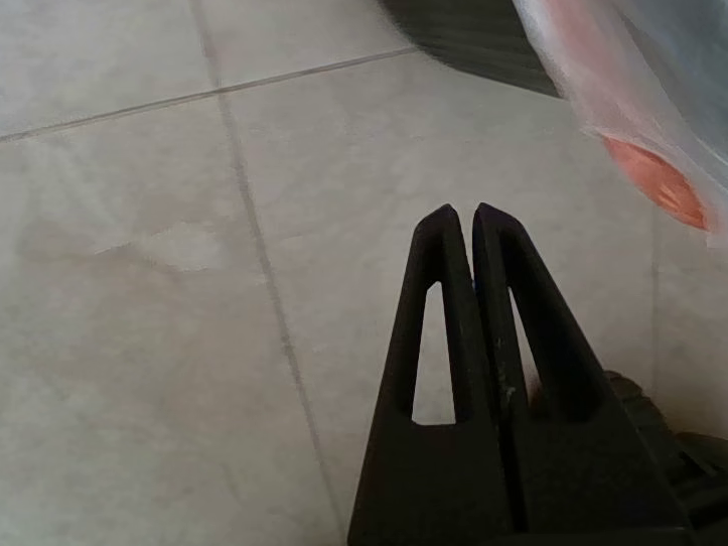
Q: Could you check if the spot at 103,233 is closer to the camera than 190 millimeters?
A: no
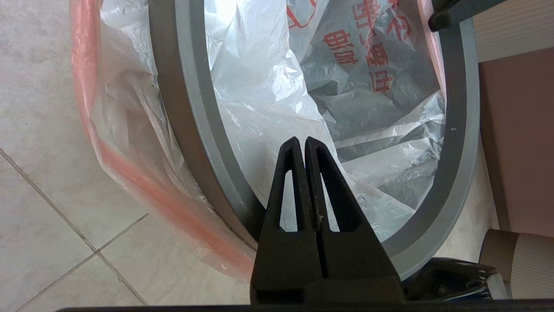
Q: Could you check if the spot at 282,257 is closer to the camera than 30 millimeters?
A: no
